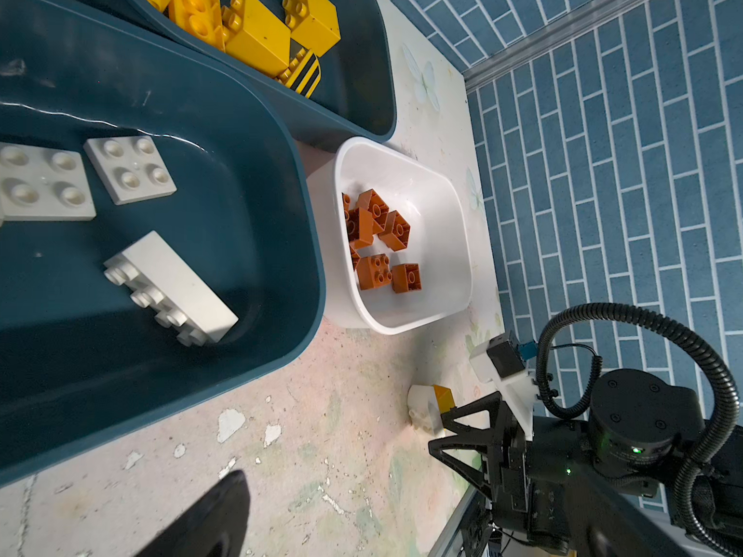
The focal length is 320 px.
Ignoring sideways offset, the yellow plastic brick at <256, 32> is ahead of the fingertips along the approach axis by 234 millimetres.
The distance separating the white container at <365, 166> from the fingertips is 288 millimetres.
The lateral and vertical move bringing the gripper in line with the yellow plastic brick at <256, 32> is 107 millimetres left and 141 millimetres up.
The lateral offset of the brown square plastic brick at <407, 281> from the gripper fingertips is 4 millimetres right.
The approach-axis offset between the TCP and the brown square plastic brick at <407, 281> is 292 millimetres.
